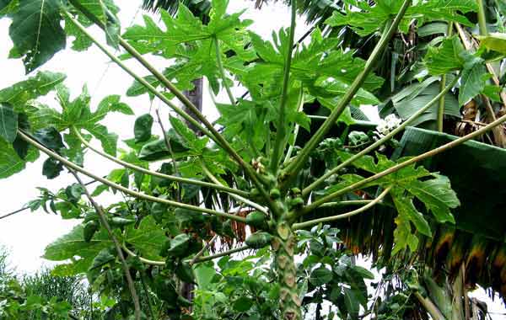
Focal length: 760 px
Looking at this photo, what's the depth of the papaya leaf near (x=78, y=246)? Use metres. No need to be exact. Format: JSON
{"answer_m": 2.88}
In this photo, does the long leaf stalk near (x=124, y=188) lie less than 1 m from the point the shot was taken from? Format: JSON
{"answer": false}
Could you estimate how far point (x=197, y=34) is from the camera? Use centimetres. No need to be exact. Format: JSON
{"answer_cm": 276}
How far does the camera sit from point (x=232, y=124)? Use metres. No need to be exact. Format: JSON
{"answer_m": 2.73}
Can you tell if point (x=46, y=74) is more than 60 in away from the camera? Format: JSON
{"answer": true}
